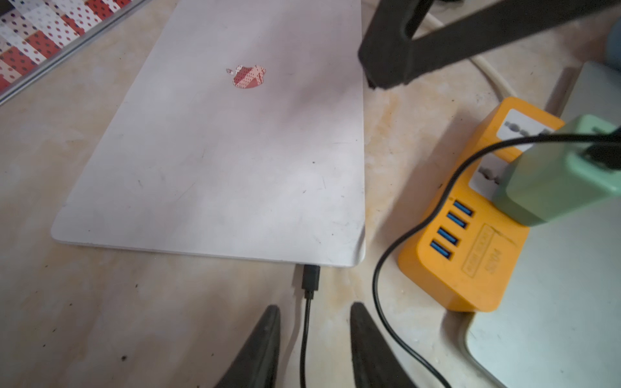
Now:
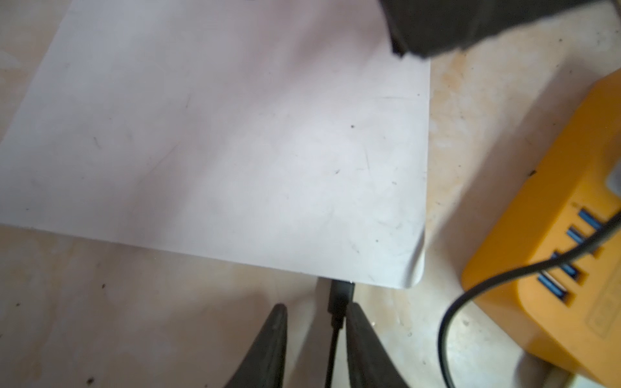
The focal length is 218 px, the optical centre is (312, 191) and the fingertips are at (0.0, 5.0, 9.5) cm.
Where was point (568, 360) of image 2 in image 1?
[460, 300]
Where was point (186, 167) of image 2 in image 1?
[201, 195]
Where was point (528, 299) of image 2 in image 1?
[424, 257]
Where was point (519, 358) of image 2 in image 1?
[444, 316]
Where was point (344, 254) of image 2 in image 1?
[310, 245]
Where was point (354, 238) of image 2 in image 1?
[316, 234]
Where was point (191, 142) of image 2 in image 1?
[204, 179]
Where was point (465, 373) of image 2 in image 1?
[404, 328]
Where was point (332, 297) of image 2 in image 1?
[304, 277]
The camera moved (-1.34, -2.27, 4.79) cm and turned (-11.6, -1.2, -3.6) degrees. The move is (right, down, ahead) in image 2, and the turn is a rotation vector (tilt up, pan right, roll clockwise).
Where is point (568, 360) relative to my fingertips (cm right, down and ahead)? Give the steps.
Same point in image 1: (460, 300)
Lens distortion: small
With the camera's turn undone = (460, 300) rotated by (11.6, 1.2, 3.6) degrees = (449, 259)
Parallax in x = 449 - 568 = -119 px
Pixels from centre = 449 - 312 = 137 px
Depth = (focal length * move right - pixels from centre * move ahead) / parallax = (218 * (-1.34) - 137 * 4.79) / (-119) = (-292.12 - 656.23) / (-119) = -948.35 / (-119) = 8.0 cm
Right of the camera ~ 9.4 cm
Down from the camera ~ 5.8 cm
Offset = (right, down, depth) - fingertips = (9.4, 5.8, 8.0) - (0.0, 5.0, 9.5) = (9.4, 0.8, -1.5) cm
Would the fingertips close on that exact spot? no
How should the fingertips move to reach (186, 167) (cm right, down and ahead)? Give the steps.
Same point in image 1: (201, 195)
Lens distortion: small, but non-square pixels can throw off triangulation
Estimated depth ~ 10.6 cm
Right of the camera = (x - centre x) * depth / focal length = (186 - 312) * 10.6 / 218 = -6.1 cm
Down from the camera = (y - centre y) * depth / focal length = (167 - 191) * 10.6 / 218 = -1.2 cm
Offset = (right, down, depth) - fingertips = (-6.1, -1.2, 10.6) - (0.0, 5.0, 9.5) = (-6.1, -6.2, 1.1) cm
Would the fingertips close on that exact spot? no
